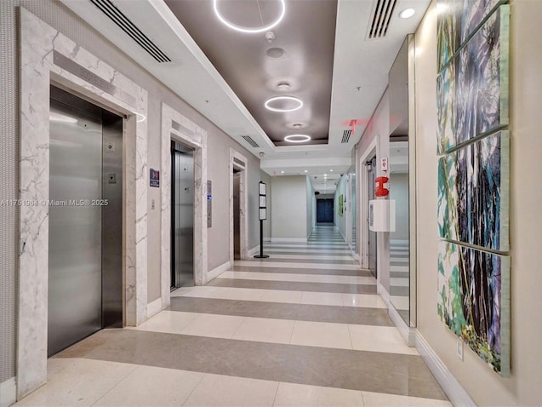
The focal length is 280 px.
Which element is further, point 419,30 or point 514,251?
point 419,30

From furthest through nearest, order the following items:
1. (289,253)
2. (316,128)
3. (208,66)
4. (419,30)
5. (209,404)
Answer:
(289,253) > (316,128) > (208,66) > (419,30) > (209,404)

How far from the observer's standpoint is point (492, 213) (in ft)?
5.21

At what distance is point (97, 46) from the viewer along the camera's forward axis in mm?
2993

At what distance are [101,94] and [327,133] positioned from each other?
21.5ft

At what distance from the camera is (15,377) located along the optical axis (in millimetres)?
2157

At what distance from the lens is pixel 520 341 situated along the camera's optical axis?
141cm

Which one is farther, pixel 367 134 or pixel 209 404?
pixel 367 134

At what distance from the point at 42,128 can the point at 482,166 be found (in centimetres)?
330

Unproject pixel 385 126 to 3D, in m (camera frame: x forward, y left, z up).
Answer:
(4.40, -1.79, 1.21)

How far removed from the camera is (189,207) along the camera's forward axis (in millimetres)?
5530

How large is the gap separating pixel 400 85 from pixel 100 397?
13.8 ft

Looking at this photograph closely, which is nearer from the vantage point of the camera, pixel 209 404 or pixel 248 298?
pixel 209 404

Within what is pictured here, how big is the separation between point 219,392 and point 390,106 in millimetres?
3700

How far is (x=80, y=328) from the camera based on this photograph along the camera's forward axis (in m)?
3.24

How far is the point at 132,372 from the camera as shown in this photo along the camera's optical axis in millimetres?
2555

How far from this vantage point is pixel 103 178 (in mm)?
3593

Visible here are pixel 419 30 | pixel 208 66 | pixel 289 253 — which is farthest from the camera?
pixel 289 253

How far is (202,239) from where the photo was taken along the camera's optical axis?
18.2ft

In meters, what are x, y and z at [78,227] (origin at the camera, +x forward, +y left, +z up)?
(3.27, 2.24, -0.28)

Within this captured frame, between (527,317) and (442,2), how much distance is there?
2363mm

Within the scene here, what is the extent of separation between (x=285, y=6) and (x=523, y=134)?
258 centimetres

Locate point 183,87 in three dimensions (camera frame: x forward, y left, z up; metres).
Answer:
(4.27, 1.33, 1.77)
